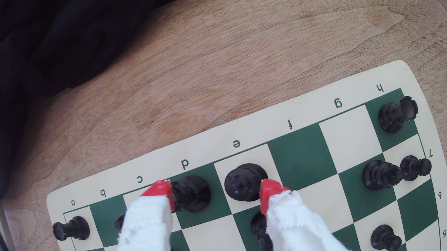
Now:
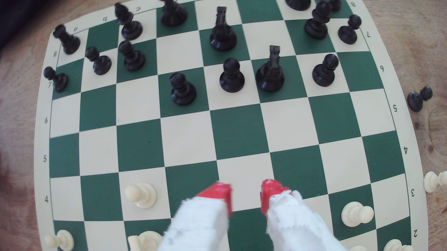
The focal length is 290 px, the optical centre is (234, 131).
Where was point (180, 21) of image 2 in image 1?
[204, 205]
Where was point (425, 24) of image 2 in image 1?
out of view
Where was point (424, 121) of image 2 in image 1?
out of view
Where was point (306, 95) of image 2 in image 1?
out of view
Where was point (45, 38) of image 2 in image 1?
[42, 205]
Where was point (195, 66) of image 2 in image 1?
out of view
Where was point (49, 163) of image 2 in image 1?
out of view
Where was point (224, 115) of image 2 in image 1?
out of view
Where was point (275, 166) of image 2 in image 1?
out of view
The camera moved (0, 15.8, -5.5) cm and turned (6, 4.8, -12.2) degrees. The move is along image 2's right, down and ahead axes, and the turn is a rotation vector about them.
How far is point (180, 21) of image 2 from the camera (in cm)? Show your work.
Match in image 1: (204, 205)
Lens distortion: too large to triangulate
Depth by eye ≈ 23.3 cm
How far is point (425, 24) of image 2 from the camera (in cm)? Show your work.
Match in image 1: out of view, so can't triangulate
Depth by eye ≈ 24.4 cm
